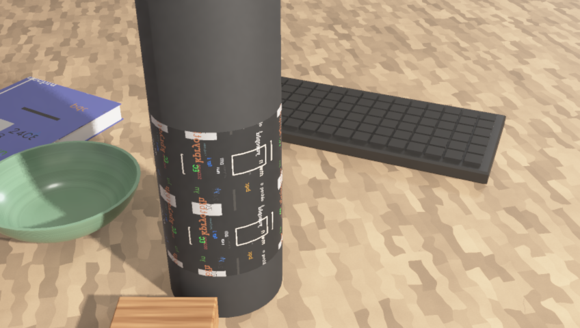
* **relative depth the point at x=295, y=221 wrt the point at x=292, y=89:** -0.189 metres
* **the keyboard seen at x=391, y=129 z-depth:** 0.688 metres
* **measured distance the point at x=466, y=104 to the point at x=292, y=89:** 0.206 metres
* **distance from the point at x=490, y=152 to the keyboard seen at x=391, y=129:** 0.102 metres
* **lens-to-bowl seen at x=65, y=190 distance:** 0.614 metres
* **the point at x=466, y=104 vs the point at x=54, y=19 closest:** the point at x=466, y=104
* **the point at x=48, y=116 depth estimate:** 0.706 metres
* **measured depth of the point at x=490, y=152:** 0.655 metres
